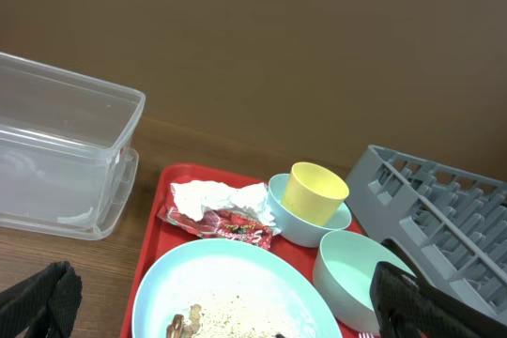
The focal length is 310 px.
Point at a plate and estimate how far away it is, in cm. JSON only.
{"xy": [218, 271], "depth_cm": 31.1}
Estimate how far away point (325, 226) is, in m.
0.383
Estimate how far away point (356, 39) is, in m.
0.553
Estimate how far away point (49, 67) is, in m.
0.382
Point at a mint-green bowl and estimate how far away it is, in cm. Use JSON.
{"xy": [349, 256], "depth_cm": 37.5}
